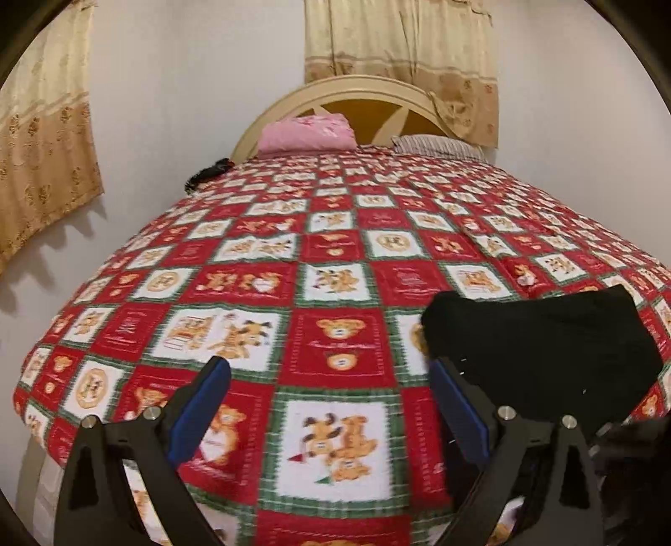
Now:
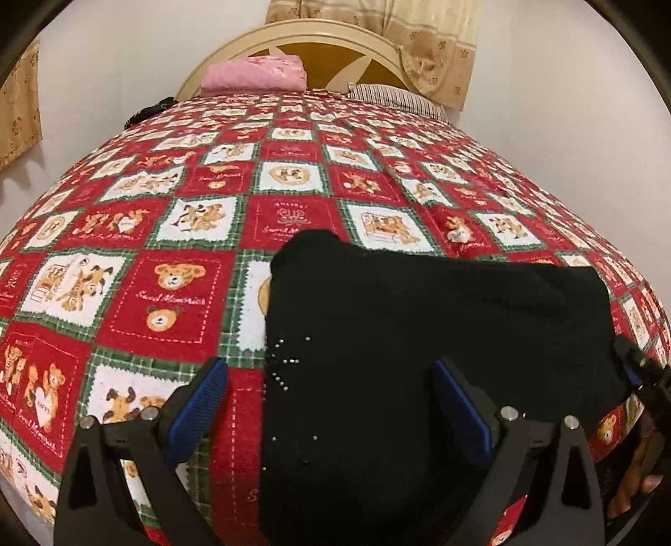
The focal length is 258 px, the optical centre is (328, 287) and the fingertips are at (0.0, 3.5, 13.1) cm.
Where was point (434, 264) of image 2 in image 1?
[528, 306]
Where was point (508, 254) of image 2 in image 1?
[563, 288]
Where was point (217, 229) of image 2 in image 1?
[358, 291]
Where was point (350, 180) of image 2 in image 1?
[439, 243]
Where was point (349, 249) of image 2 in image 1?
[472, 302]
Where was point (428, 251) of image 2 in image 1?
[508, 296]
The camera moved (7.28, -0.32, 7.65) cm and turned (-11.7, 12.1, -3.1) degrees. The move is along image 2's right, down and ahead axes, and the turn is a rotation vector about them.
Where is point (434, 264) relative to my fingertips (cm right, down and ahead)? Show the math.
Match in image 1: (528, 306)
Lens distortion: too large to triangulate
Depth ≈ 15.9 cm
Right of the camera ≈ 7.0 cm
Down from the camera ≈ -1.5 cm
From the fingertips = (right, down, depth) - fingertips = (7.0, -1.5, 15.9) - (0.0, 3.5, 13.1) = (7.0, -5.0, 2.8) cm
Is that point where the fingertips would close? no
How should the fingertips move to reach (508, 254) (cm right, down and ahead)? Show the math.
Match in image 1: (563, 288)
Lens distortion: too large to triangulate
Depth ≈ 22.8 cm
Right of the camera ≈ 19.5 cm
Down from the camera ≈ -3.6 cm
From the fingertips = (right, down, depth) - fingertips = (19.5, -3.6, 22.8) - (0.0, 3.5, 13.1) = (19.5, -7.1, 9.7) cm
Is that point where the fingertips would close? no
